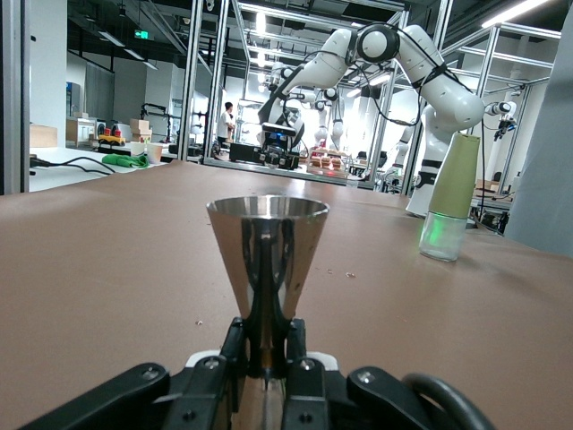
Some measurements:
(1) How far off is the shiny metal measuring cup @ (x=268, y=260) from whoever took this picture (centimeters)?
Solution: about 11.8 cm
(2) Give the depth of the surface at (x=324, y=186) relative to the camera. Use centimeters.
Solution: about 162.0 cm
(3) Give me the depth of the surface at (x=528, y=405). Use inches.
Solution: about 10.2 in
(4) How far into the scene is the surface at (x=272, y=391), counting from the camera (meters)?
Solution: about 0.138 m
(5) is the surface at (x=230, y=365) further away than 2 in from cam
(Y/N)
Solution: Y
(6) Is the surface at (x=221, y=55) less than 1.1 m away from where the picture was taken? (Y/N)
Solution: N
